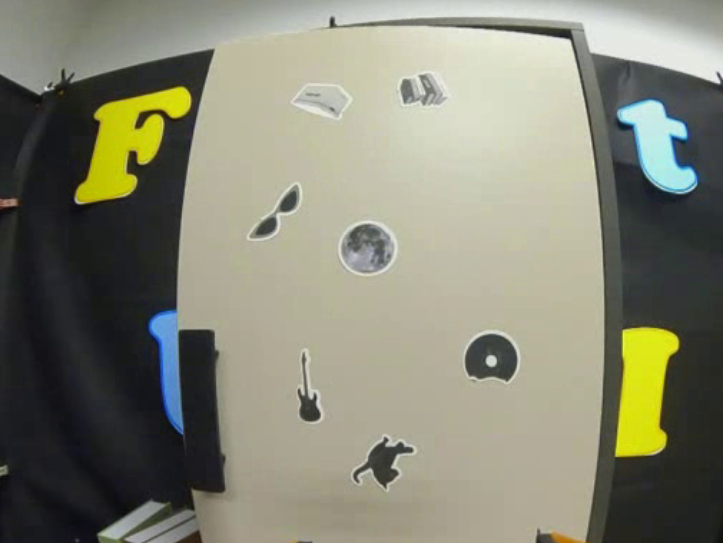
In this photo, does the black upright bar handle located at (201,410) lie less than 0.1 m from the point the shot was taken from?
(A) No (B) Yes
A
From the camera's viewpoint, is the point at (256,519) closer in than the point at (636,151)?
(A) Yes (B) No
A
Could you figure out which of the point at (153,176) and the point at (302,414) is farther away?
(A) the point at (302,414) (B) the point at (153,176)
B
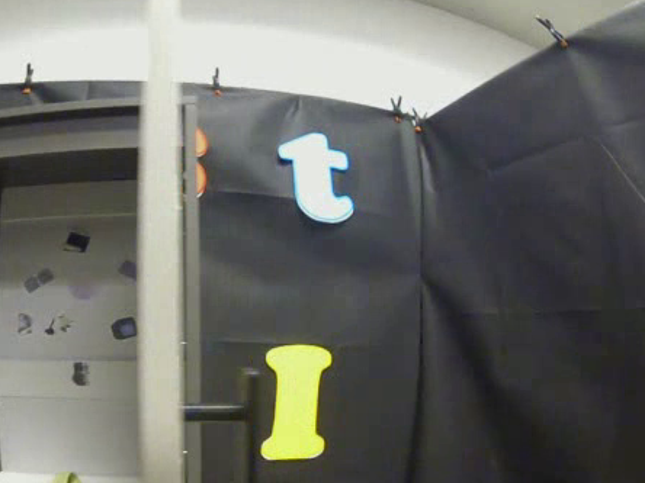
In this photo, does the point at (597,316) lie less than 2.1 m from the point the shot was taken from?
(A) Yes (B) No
A
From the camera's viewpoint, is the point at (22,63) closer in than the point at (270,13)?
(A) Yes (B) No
A
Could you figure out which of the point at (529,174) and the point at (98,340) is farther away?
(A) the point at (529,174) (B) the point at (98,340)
A
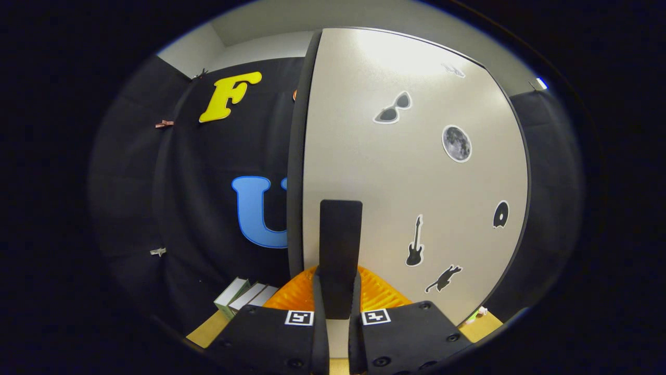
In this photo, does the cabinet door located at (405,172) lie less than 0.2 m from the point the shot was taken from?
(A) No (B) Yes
B
